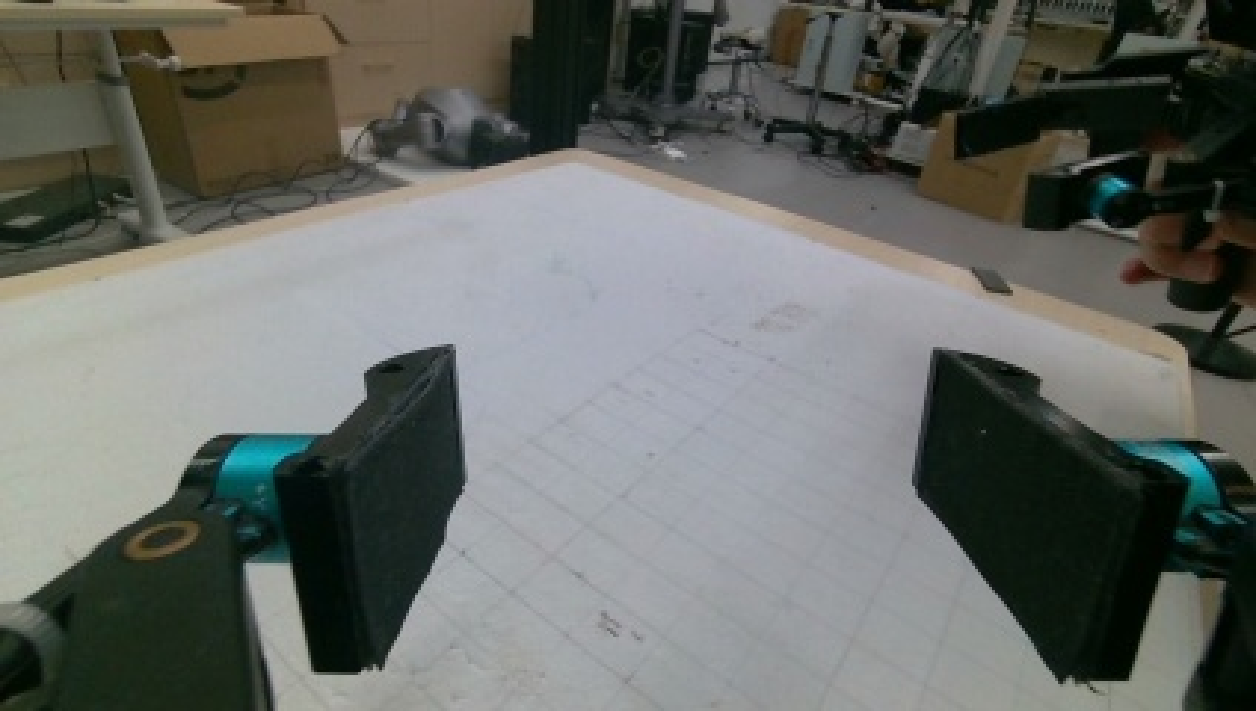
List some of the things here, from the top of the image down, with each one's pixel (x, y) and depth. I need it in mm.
black computer tower: [647, 34]; 3519 mm
brown cardboard box: [1059, 45]; 4512 mm
brown cardboard box: [250, 102]; 1997 mm
small black object: [496, 140]; 2335 mm
brown cardboard box: [984, 185]; 2683 mm
small black object: [990, 279]; 525 mm
white desk: [691, 413]; 302 mm

